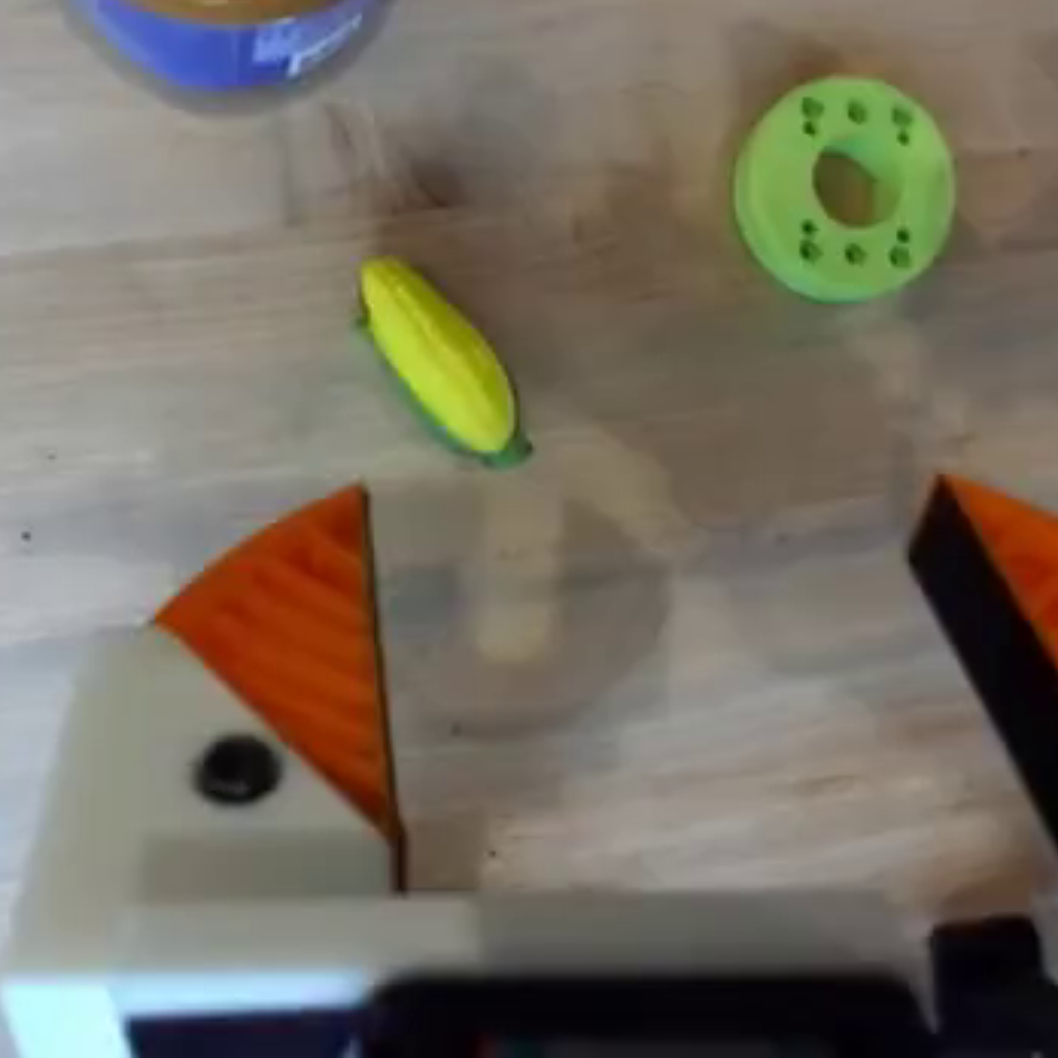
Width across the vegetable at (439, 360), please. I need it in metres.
0.035 metres.
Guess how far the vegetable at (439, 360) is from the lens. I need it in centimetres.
39.8 centimetres.
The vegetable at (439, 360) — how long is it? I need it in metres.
0.094 metres.
